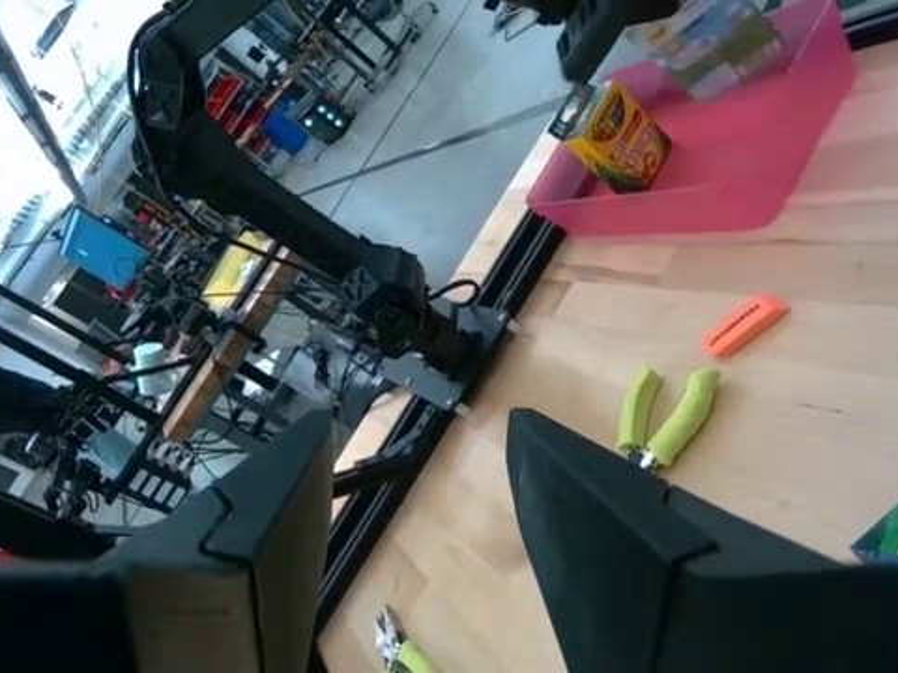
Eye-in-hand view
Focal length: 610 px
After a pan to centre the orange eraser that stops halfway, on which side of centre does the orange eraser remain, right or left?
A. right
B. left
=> A.
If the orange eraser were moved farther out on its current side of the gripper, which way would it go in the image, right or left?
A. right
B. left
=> A.
